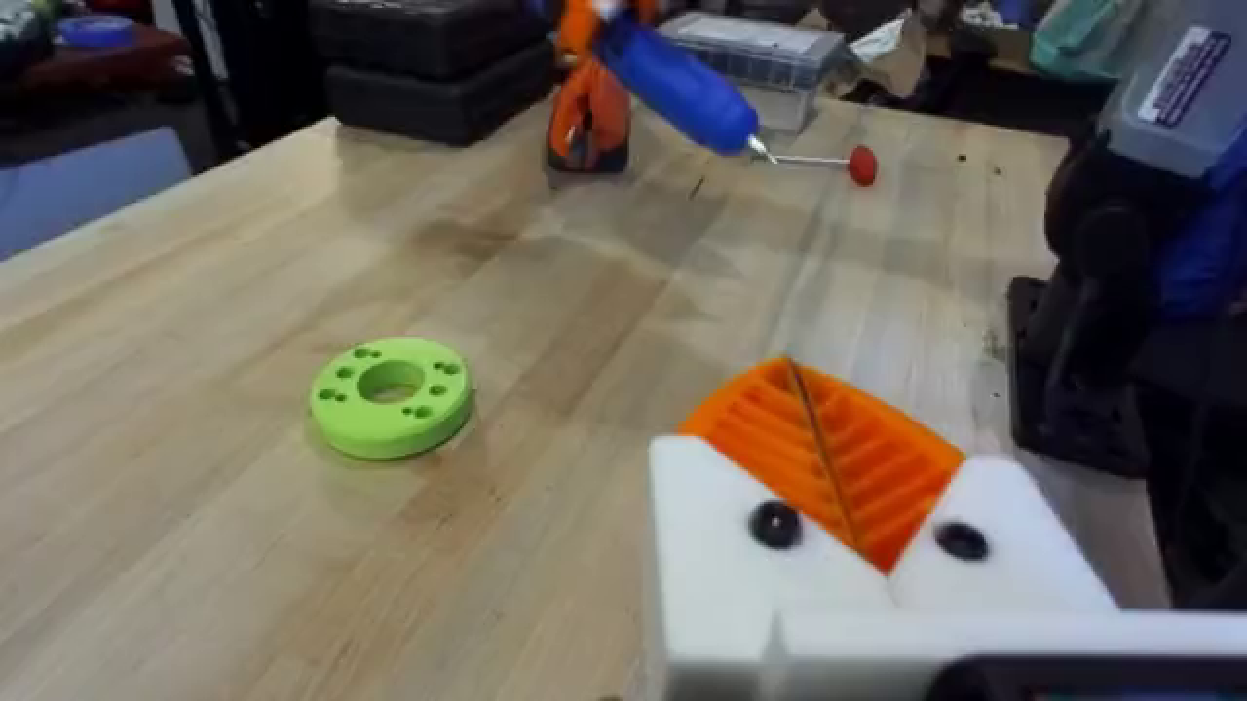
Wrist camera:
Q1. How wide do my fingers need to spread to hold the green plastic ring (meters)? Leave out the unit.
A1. 0.084

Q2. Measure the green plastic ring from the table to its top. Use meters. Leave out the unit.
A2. 0.022

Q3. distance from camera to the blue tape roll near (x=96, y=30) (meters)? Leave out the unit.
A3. 1.326

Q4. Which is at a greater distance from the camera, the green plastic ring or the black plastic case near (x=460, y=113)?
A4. black plastic case

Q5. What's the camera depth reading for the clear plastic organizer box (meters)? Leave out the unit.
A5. 0.763

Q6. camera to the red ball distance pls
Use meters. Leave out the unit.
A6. 0.700

